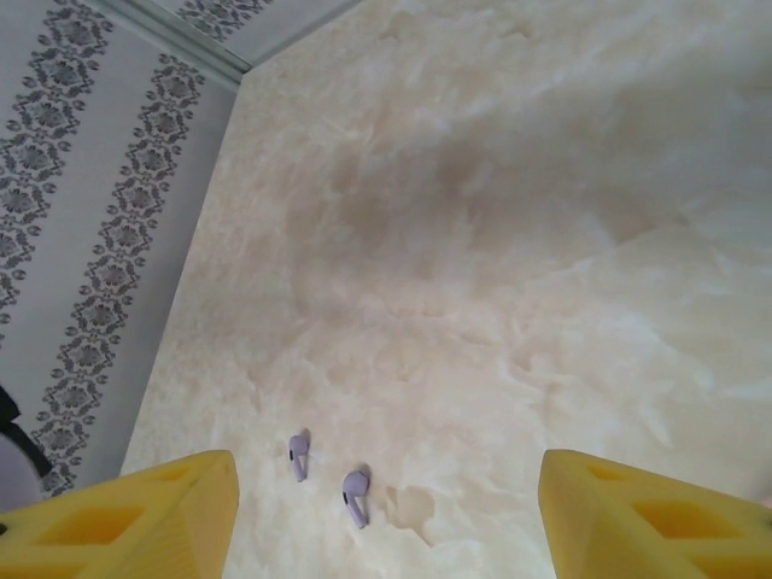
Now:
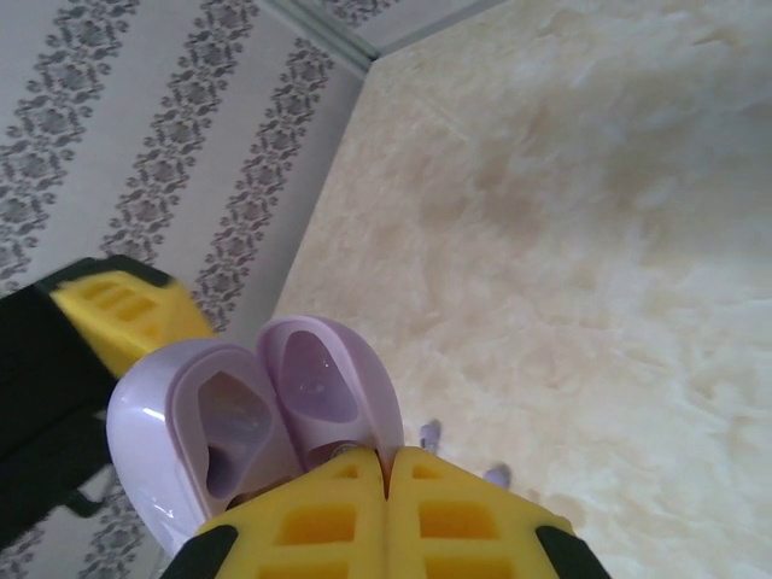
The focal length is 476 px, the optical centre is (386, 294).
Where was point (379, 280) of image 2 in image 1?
[253, 293]
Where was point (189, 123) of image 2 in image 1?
[44, 147]
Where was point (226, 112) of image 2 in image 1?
[87, 134]
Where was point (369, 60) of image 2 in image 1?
[241, 74]
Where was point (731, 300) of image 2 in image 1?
[540, 274]
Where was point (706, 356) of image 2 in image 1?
[523, 330]
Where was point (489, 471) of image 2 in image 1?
[350, 473]
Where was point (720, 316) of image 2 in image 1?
[532, 290]
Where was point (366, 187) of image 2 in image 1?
[239, 201]
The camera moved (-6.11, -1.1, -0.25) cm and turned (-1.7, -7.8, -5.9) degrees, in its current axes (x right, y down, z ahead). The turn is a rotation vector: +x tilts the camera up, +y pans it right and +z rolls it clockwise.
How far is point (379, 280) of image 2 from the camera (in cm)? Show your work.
In image 1: (253, 293)
Lens distortion: small
Corrected for the turn = (253, 293) rotated by (1.7, 7.8, 5.9) degrees = (322, 269)
Shift in x = 322 - 379 = -57 px
Pixels from centre = 322 - 386 = -64 px
Depth = (focal length * move right - pixels from centre * move ahead) / shift = (476 * (-6.11) - (-64) * (-0.25)) / (-57) = (-2908.36 - 16) / (-57) = -2924.36 / (-57) = 51.3 cm
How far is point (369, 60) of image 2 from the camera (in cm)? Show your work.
In image 1: (241, 74)
Lens distortion: small
Corrected for the turn = (241, 74) rotated by (1.7, 7.8, 5.9) degrees = (331, 53)
Shift in x = 331 - 369 = -38 px
Pixels from centre = 331 - 386 = -55 px
Depth = (focal length * move right - pixels from centre * move ahead) / shift = (476 * (-6.11) - (-55) * (-0.25)) / (-38) = (-2908.36 - 13.75) / (-38) = -2922.11 / (-38) = 76.9 cm
